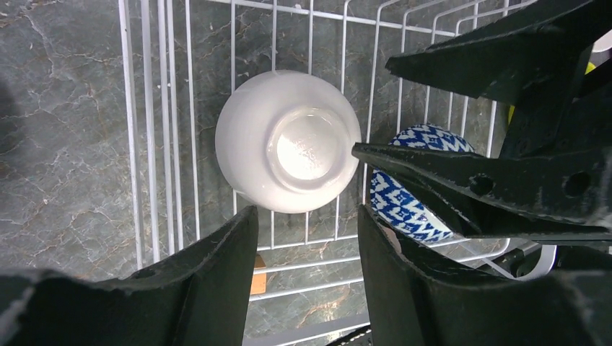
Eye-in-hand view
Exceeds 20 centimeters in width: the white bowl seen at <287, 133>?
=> No
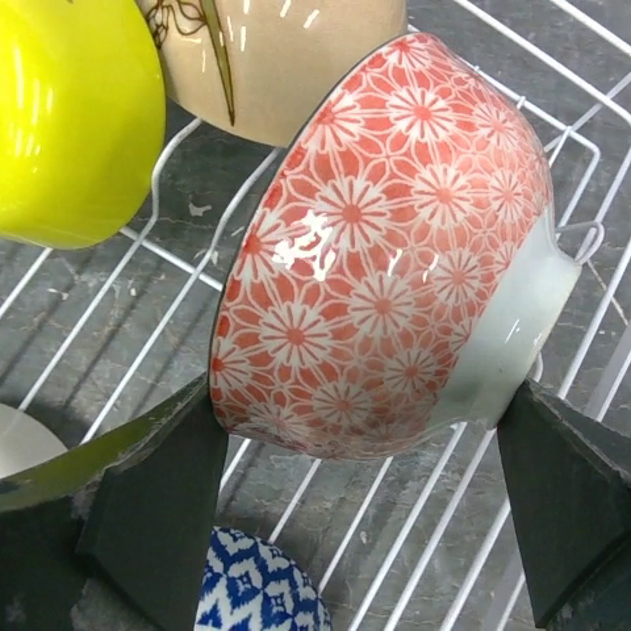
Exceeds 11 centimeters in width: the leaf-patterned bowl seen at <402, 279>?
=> No
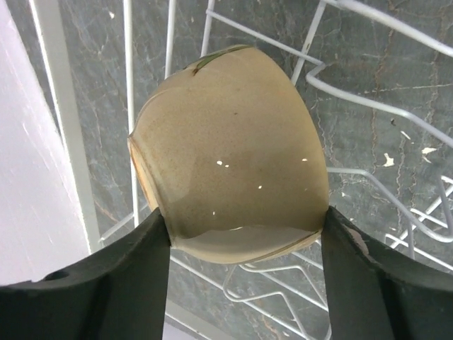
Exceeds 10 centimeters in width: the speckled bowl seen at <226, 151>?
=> No
